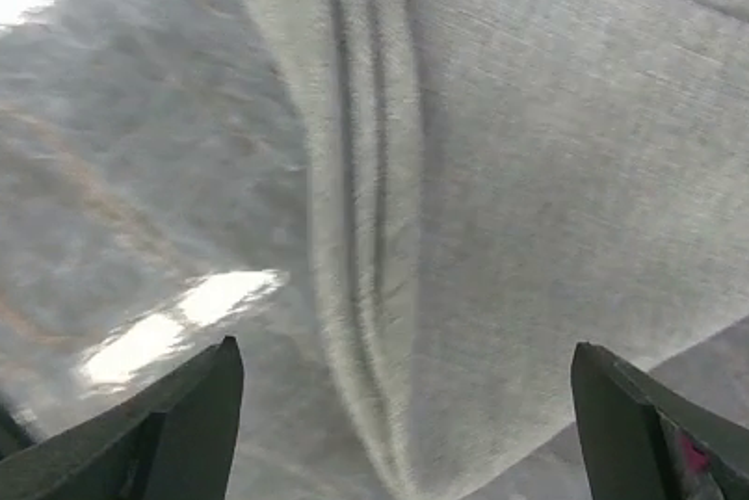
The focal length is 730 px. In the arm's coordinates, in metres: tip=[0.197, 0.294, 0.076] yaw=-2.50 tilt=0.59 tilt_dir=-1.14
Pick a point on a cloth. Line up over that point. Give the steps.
Cloth: pixel (627, 69)
Spot straight below the gripper: (379, 275)
Gap right in the picture ≈ 0.071 m
Gap up in the picture ≈ 0.055 m
Picture right, in the arm's axes = (cos(yaw), sin(yaw)) = (cos(-2.50), sin(-2.50)) = (-0.801, -0.598)
Picture up, in the arm's axes = (-sin(yaw), cos(yaw)) = (0.598, -0.801)
Move = gap right * picture right + gap up * picture up = 0.071 * (-0.801, -0.598) + 0.055 * (0.598, -0.801) = (-0.024, -0.087) m
New position = tip + move = (0.197, 0.294) + (-0.024, -0.087) = (0.173, 0.207) m
Distance to move = sqrt((-0.024)^2 + (-0.087)^2) = 0.090 m
Lined up before moving (within 0.02 m)? 0.090 >= 0.02, so no
